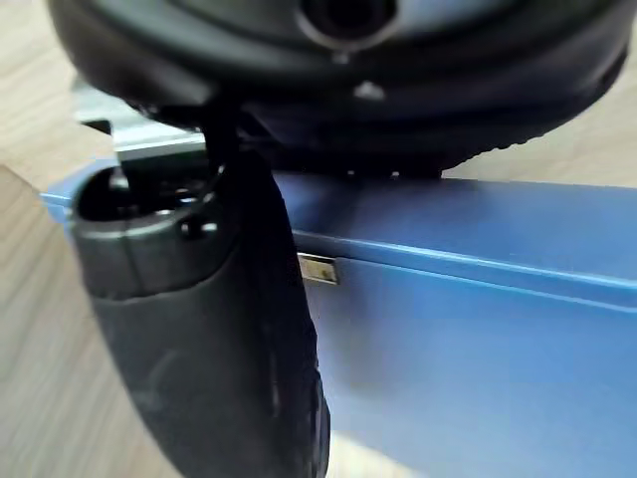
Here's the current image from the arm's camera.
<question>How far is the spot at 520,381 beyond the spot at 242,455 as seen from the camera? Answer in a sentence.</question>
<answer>The range offset of the spot at 520,381 beyond the spot at 242,455 is 3.2cm.</answer>
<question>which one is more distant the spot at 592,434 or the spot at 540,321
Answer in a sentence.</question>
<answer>In this photo, of the spot at 592,434 and the spot at 540,321, the more distant one is the spot at 592,434.</answer>
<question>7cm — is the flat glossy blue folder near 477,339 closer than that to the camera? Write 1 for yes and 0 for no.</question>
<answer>0</answer>
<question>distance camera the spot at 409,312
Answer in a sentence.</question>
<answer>The spot at 409,312 has a depth from the camera of 9.5cm.</answer>
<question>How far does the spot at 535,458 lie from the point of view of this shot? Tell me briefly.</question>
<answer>Measured from the camera, the spot at 535,458 is 12.6cm away.</answer>
